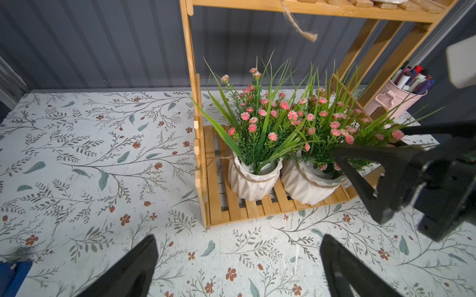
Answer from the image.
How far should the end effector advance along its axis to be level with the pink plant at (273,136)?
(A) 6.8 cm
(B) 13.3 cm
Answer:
B
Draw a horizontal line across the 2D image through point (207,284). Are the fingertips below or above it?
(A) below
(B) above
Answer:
B
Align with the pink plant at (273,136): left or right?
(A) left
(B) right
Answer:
B
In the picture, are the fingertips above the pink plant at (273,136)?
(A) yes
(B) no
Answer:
B
